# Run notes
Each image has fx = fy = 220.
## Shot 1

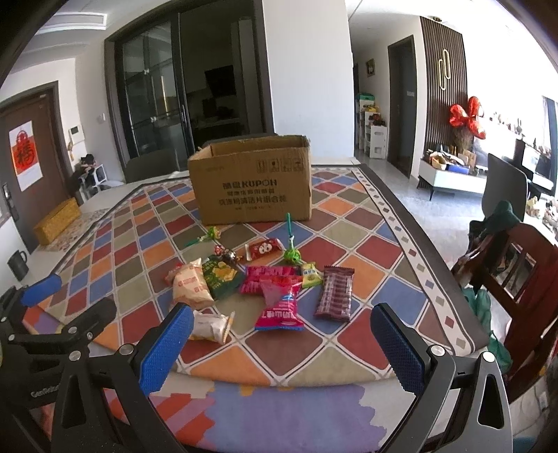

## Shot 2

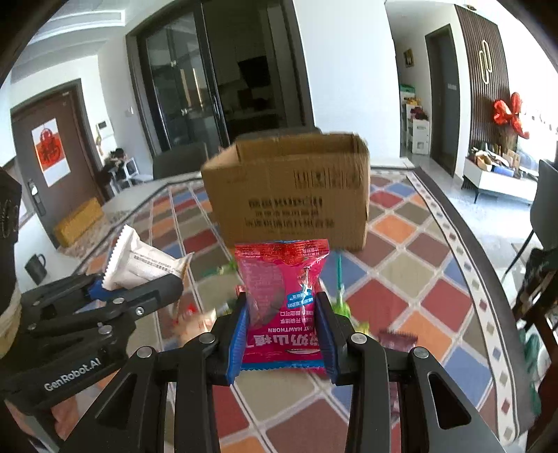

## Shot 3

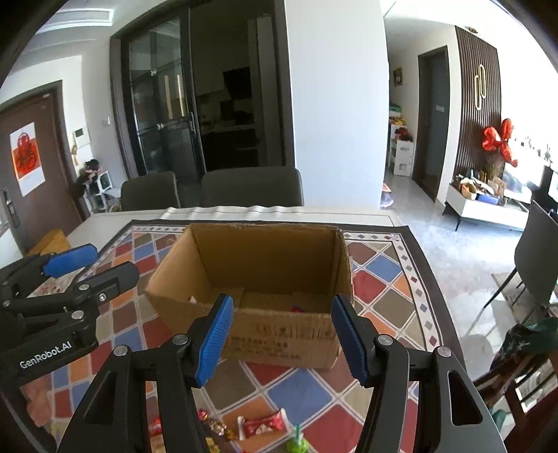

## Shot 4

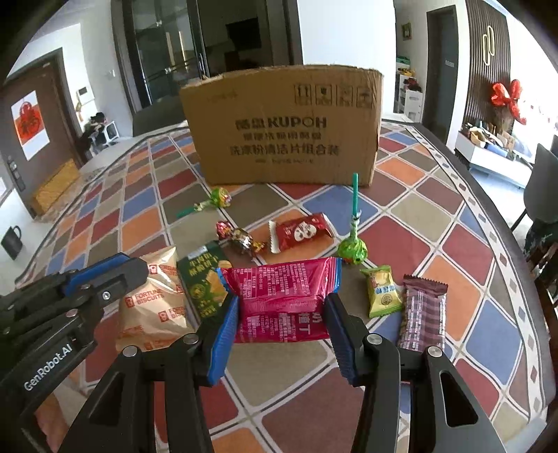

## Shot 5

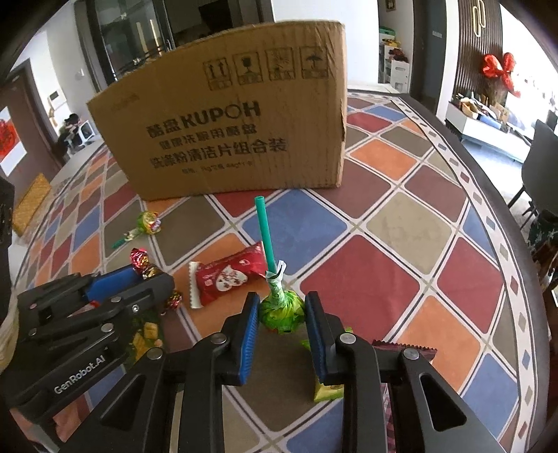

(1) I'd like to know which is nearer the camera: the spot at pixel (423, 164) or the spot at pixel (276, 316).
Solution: spot at pixel (276, 316)
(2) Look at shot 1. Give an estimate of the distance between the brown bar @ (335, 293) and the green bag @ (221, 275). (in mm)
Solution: 160
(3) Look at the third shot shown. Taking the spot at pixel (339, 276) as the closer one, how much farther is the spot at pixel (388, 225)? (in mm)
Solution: 287
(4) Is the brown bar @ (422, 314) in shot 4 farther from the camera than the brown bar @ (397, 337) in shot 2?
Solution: No
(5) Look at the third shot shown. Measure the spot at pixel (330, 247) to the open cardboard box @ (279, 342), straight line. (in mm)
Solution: 153
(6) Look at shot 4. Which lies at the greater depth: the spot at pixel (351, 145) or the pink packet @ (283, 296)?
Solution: spot at pixel (351, 145)
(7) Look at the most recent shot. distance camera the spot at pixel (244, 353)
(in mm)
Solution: 72
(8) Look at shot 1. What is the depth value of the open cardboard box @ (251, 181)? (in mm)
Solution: 379
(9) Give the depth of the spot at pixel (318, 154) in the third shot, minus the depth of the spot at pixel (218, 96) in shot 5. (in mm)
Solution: 1147
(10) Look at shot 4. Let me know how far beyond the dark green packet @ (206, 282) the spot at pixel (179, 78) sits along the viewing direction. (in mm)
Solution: 1059
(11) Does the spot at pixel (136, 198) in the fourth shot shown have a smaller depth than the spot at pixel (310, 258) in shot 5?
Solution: No
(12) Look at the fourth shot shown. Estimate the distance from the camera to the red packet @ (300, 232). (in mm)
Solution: 193
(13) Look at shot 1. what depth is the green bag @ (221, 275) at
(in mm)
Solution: 301
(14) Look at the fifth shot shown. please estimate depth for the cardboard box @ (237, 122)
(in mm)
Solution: 141
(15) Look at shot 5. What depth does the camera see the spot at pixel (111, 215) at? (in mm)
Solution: 229
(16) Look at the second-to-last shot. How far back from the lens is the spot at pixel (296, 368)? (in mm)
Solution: 129
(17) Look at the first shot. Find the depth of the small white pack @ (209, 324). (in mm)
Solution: 218
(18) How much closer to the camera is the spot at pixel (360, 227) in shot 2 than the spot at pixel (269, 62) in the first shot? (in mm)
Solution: 825
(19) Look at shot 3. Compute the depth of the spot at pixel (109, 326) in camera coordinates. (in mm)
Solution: 315
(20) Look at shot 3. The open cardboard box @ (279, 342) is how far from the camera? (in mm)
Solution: 210
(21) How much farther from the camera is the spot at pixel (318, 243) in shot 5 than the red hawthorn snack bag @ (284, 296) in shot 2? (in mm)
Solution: 64
